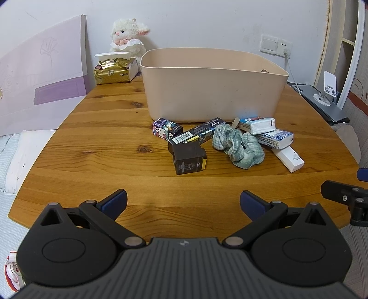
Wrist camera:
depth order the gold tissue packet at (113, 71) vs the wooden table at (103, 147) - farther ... the gold tissue packet
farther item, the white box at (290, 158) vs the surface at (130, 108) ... the surface at (130, 108)
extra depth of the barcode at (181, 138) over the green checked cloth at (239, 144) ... 4.4 cm
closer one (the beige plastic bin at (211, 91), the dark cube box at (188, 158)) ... the dark cube box
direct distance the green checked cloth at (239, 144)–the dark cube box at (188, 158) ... 7.1 cm
